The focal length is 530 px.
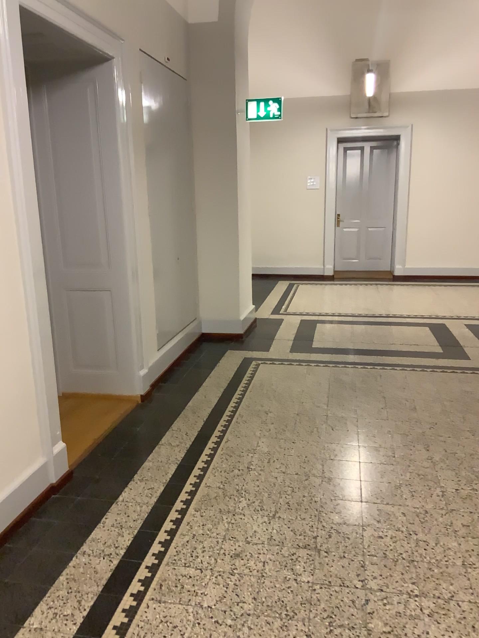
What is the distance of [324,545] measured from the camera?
7.46 ft

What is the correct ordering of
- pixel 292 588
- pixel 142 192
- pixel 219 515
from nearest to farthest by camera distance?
1. pixel 292 588
2. pixel 219 515
3. pixel 142 192

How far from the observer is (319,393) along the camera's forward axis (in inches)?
157

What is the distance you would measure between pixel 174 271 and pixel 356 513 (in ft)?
9.50

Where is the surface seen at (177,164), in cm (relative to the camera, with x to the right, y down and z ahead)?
(-55, -133, 479)

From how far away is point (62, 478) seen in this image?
278 centimetres

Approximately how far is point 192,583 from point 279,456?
110 cm

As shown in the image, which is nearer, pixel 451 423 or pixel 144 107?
pixel 451 423

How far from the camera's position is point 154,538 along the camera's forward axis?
7.65ft

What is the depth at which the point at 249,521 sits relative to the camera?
8.05 feet

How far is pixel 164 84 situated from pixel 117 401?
8.49 ft

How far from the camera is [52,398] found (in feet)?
8.98

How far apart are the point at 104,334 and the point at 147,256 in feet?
2.10

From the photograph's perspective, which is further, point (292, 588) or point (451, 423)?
point (451, 423)

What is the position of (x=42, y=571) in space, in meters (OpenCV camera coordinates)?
(-0.79, 1.04, 2.14)

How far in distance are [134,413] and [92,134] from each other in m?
1.90

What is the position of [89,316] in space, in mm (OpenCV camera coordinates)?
(-1075, 33, 3850)

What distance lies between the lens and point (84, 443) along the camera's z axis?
320 centimetres

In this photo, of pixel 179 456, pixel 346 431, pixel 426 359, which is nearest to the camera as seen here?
pixel 179 456

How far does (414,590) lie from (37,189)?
10.8 feet

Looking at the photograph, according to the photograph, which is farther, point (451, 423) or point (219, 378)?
point (219, 378)

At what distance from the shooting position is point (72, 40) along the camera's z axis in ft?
9.84

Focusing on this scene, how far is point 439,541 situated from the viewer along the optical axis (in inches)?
90.5
